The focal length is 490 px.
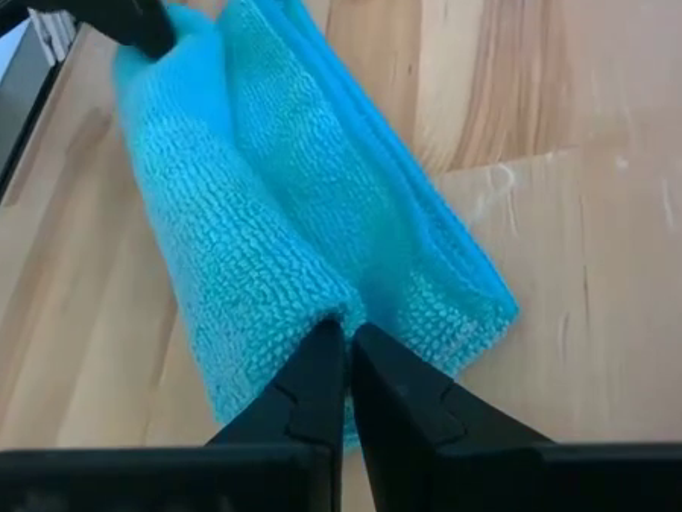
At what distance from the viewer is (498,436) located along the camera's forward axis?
0.061m

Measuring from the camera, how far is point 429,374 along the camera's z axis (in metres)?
0.079

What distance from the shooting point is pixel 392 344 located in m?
0.091

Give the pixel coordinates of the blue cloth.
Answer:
(269, 230)

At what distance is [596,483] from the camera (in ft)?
0.120

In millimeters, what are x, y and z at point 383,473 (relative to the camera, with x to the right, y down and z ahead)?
(7, 35, 79)

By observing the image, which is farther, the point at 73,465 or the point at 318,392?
the point at 318,392

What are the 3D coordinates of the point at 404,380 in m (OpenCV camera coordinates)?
(0.010, 0.019, 0.076)

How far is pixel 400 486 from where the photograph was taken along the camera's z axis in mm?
72

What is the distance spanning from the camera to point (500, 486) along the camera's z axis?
0.141 feet

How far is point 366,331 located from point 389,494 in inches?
1.20

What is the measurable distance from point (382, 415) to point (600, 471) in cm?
4.5

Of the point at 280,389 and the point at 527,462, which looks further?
the point at 280,389

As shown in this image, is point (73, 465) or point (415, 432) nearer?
point (73, 465)

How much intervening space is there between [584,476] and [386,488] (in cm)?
4.8

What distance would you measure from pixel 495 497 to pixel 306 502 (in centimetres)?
1.8

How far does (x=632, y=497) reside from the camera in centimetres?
3.7

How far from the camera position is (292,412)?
0.065m
